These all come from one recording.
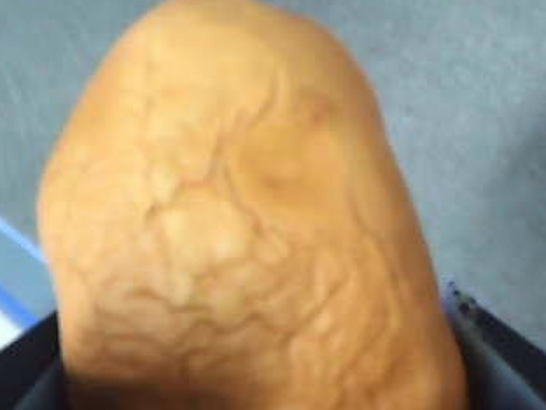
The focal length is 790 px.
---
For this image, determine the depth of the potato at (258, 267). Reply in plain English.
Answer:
Somewhere near 9.0 centimeters.
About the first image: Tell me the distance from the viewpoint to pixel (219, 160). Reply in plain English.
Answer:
It's about 9.4 centimeters away.
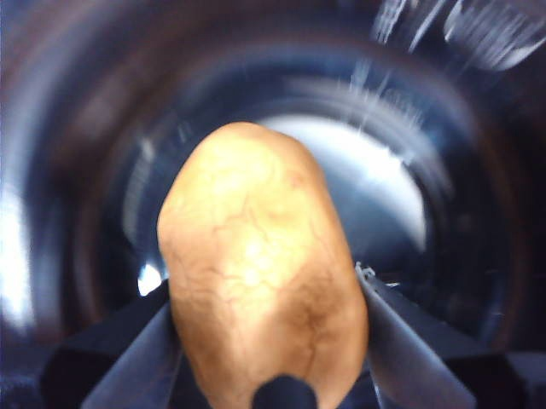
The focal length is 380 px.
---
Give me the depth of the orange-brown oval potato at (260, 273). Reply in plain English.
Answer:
The camera is 8.6 centimeters from the orange-brown oval potato at (260, 273).
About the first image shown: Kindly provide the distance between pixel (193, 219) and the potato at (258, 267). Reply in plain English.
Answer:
Somewhere around 0.9 centimeters.
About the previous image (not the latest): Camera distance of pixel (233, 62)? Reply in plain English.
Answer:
Looks like 10.0 centimeters.
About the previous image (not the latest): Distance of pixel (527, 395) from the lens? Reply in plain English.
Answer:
Estimated at 9.8 centimeters.
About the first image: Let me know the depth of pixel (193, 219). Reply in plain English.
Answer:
Around 9.1 centimeters.
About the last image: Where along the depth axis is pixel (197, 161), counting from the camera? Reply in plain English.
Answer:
About 10.2 centimeters from the camera.
